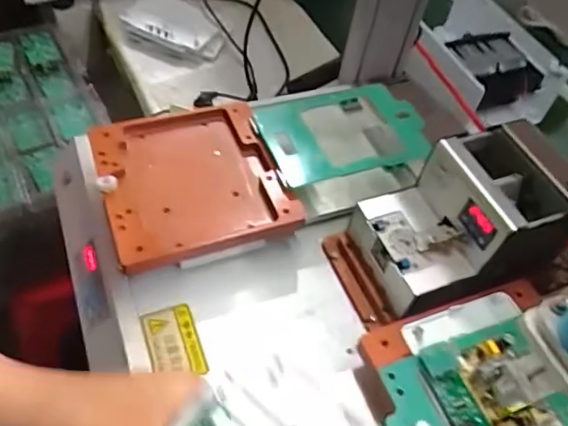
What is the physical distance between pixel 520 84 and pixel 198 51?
596 mm

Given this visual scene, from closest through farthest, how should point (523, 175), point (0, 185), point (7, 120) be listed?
point (523, 175) < point (0, 185) < point (7, 120)

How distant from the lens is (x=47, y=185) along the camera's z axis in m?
0.884

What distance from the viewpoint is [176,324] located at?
1.758 feet

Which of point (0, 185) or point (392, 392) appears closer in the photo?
point (392, 392)

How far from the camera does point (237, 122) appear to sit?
2.048 feet

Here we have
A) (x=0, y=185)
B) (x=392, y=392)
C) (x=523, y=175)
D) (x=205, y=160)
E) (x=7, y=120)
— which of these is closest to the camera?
(x=392, y=392)

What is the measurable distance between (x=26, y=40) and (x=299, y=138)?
2.472 ft

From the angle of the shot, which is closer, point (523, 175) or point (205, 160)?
point (523, 175)

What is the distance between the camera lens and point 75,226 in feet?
2.050

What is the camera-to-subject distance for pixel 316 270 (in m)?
0.597

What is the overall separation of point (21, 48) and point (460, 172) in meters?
0.939

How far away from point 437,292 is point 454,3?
78.2 cm

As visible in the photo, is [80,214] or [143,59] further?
[143,59]

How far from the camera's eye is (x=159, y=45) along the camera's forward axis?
1.009 m

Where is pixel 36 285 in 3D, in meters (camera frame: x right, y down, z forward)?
(-0.437, 0.128, 0.916)

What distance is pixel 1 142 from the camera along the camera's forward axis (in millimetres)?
937

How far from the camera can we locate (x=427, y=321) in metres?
0.498

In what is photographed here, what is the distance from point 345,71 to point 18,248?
0.607 meters

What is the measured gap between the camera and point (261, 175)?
59.3 centimetres

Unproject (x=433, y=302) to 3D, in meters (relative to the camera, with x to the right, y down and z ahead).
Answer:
(0.144, 0.087, 0.504)

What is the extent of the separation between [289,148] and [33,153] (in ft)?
1.790

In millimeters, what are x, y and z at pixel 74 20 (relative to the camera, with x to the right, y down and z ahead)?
(-454, -416, 1120)
